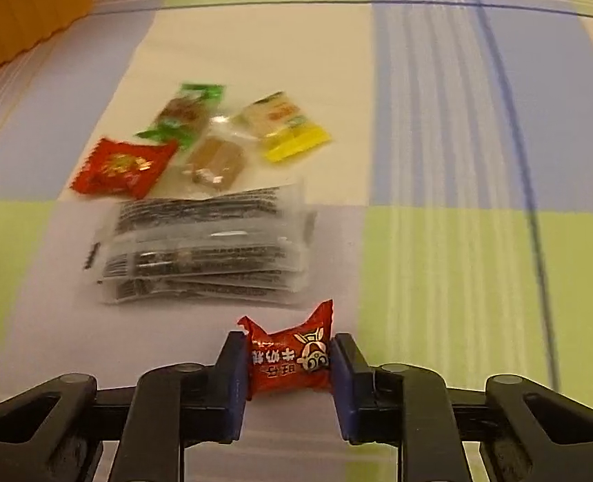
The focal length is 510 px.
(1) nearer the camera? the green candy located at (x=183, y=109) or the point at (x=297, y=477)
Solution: the point at (x=297, y=477)
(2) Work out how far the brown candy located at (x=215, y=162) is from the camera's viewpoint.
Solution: ~22.3 cm
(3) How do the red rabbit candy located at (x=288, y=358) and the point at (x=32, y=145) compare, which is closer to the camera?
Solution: the red rabbit candy located at (x=288, y=358)
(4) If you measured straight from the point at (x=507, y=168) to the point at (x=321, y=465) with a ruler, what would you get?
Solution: ~15.3 cm
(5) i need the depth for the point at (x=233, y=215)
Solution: ~19.1 cm
